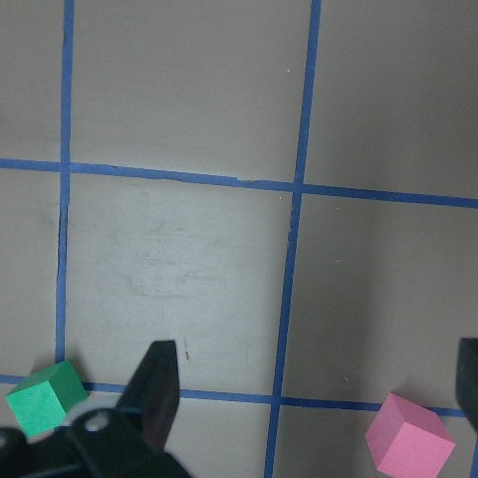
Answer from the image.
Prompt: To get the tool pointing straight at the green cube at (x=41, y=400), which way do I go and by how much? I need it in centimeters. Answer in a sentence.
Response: I'd say 25.4 cm to the left and 18.0 cm down.

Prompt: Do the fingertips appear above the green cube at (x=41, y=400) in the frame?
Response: Yes.

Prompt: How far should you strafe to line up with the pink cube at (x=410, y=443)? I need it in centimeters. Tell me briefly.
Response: Just about 11.1 cm to the right.

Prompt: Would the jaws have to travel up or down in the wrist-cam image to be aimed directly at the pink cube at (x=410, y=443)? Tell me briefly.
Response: Down, in its own frame.

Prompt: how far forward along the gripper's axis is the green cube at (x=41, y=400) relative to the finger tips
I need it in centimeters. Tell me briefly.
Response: Looks like 25.9 cm.

